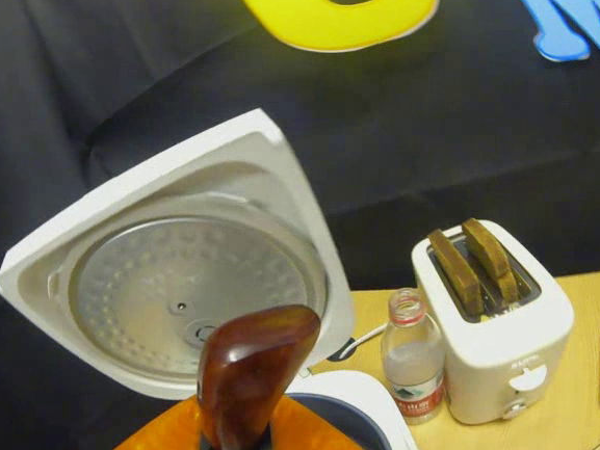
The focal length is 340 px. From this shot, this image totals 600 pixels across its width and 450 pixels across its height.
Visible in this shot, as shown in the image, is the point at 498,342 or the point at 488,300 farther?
the point at 488,300

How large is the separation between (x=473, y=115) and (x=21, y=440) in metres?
1.263

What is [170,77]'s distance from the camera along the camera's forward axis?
1.733 feet

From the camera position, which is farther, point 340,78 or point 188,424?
point 340,78

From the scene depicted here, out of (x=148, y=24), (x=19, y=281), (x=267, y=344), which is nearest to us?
(x=267, y=344)

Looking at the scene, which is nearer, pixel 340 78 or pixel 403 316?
pixel 403 316

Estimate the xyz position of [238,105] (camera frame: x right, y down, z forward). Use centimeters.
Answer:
(-9.5, -23.2, 53.0)

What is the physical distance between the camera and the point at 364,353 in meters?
0.491

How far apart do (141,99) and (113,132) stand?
107mm

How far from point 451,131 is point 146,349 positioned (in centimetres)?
48.7

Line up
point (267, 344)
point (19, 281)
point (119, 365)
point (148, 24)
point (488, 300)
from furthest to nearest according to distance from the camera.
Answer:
point (148, 24) → point (488, 300) → point (119, 365) → point (19, 281) → point (267, 344)

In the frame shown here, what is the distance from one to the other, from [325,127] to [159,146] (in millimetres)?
313

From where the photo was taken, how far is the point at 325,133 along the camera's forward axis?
0.519 m

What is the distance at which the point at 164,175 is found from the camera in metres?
0.162

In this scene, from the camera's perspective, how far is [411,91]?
428 mm

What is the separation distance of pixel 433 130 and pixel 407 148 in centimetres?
5.3

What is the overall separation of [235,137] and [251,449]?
6.09 inches

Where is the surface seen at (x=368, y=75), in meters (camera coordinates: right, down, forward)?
(0.110, -0.246, 0.436)

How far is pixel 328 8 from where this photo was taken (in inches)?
14.90

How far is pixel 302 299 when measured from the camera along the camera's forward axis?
226 millimetres

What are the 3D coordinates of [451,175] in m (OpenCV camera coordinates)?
(0.238, -0.089, 0.475)

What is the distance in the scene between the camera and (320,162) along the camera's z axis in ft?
1.798

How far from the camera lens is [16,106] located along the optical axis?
0.557 metres
